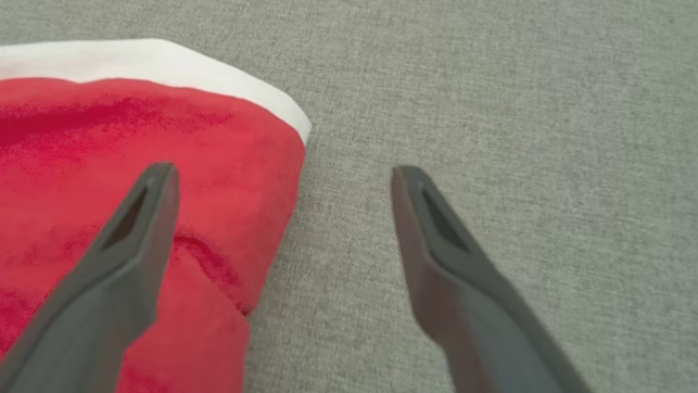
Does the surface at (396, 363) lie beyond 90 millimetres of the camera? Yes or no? yes
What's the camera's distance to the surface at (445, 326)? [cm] roughly 8.5 centimetres
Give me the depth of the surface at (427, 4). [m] roughly 0.238 metres
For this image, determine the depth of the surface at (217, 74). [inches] roughly 6.4 inches
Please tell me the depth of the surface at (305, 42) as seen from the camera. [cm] roughly 21.9 centimetres
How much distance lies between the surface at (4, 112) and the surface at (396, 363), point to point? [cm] roughly 12.9 centimetres
